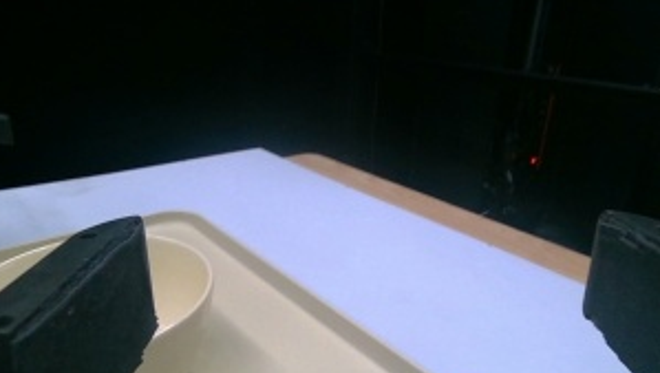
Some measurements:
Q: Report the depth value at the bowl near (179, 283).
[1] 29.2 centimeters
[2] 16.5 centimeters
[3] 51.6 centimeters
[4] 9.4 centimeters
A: [1]
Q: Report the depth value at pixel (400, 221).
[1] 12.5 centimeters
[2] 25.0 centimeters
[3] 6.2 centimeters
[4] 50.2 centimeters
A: [4]
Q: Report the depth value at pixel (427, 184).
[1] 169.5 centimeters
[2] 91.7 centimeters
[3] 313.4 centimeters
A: [1]
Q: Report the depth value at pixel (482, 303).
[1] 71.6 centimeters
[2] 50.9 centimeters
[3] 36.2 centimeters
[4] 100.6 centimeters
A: [3]
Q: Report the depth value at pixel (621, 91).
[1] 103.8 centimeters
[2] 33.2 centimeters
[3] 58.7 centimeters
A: [1]
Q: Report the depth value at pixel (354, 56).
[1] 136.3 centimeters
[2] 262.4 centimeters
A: [1]
